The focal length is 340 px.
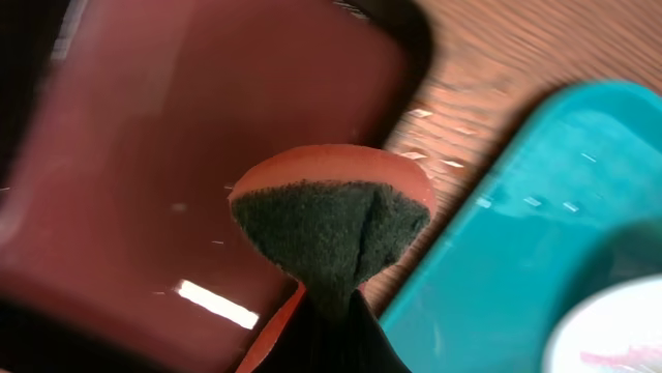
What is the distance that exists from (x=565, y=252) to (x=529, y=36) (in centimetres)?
13.8

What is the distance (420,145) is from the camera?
0.665 ft

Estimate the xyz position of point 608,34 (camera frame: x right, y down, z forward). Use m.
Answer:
(0.160, -0.089, 0.193)

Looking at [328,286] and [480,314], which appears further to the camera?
[480,314]

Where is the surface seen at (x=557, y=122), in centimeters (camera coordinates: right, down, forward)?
(13.5, -3.9, 20.0)

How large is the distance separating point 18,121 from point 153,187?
0.077 m

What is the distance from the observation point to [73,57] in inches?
7.25

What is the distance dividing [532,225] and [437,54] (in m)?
0.123

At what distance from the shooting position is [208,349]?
226mm

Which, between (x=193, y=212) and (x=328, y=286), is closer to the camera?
(x=328, y=286)

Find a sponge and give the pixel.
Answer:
[331, 224]

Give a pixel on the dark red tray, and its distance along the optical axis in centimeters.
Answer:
[186, 135], 19.5 centimeters

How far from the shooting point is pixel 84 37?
0.597 ft

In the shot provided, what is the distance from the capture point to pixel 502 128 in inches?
7.95

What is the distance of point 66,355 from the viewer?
203 millimetres

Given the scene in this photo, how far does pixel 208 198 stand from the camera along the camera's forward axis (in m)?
0.204

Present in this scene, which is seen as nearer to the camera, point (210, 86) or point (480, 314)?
point (210, 86)

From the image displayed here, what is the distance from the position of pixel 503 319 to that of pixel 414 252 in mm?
81

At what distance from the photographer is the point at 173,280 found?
21.5 centimetres
